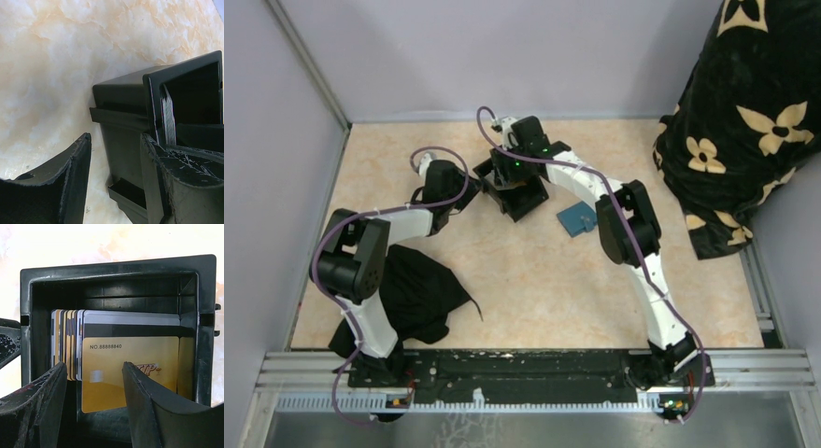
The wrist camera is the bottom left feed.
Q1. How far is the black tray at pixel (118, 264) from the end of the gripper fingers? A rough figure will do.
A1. 7 centimetres

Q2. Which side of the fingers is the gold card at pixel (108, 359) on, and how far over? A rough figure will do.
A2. Right 1 centimetre

